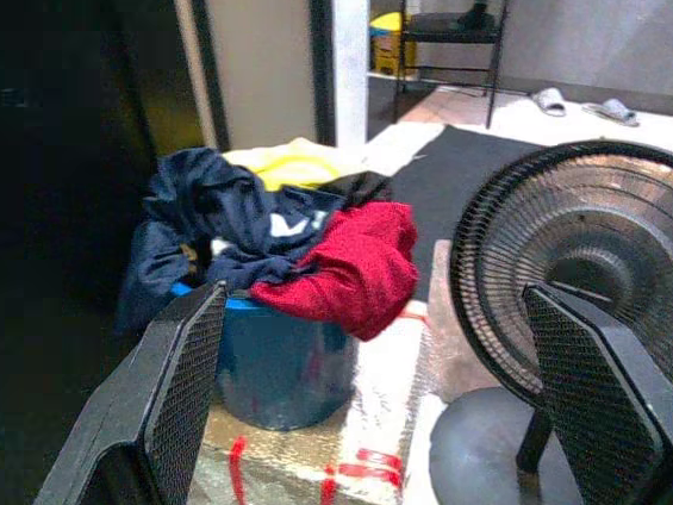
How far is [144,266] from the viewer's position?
52.1cm

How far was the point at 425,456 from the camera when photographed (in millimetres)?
877

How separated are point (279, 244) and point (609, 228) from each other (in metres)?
0.365

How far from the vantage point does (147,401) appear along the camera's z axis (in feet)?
0.237

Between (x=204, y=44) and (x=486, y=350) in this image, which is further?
(x=204, y=44)

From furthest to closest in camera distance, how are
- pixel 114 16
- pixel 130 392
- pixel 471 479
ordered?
pixel 471 479 > pixel 114 16 > pixel 130 392

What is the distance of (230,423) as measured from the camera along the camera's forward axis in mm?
725

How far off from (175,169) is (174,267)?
5.34 inches

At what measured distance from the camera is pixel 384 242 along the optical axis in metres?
0.519

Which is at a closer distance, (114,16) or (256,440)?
(114,16)

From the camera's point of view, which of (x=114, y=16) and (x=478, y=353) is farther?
(x=478, y=353)

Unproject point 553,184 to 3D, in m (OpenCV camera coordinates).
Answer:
(0.252, -0.080, 0.563)

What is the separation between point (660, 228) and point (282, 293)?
1.304 feet

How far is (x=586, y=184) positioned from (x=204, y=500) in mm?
729

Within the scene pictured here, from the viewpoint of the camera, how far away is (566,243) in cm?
56.7

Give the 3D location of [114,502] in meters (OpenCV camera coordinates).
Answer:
(-0.031, 0.035, 0.068)

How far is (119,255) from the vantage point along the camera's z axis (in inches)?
24.64

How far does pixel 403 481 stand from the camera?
0.705 m

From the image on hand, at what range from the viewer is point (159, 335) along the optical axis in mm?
84

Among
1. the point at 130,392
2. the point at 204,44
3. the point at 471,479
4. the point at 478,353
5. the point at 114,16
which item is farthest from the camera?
the point at 204,44

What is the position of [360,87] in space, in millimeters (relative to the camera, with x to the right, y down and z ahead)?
(74, -516, 1491)

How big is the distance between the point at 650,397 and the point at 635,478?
0.012 m

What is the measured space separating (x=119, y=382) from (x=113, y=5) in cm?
57.7
